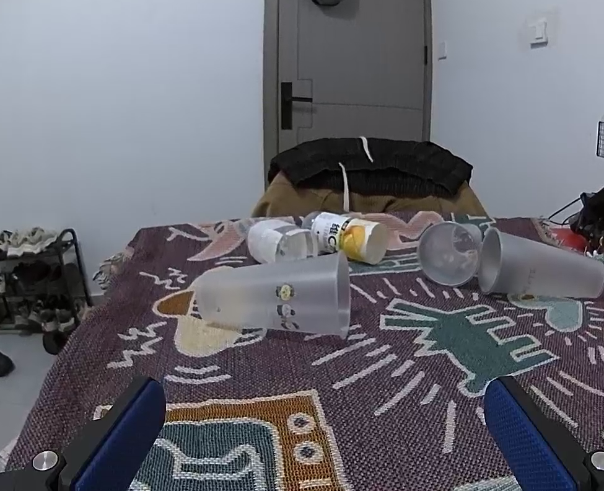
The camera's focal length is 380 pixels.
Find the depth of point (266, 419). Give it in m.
Roughly 0.269 m from the viewpoint.
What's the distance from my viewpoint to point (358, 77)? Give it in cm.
Roughly 182.3 cm from the viewpoint.
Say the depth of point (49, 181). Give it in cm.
Around 167.0 cm.
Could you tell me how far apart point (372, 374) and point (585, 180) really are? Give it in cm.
The distance is about 110.2 cm.
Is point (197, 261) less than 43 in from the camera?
Yes
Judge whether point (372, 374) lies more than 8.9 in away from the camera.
Yes
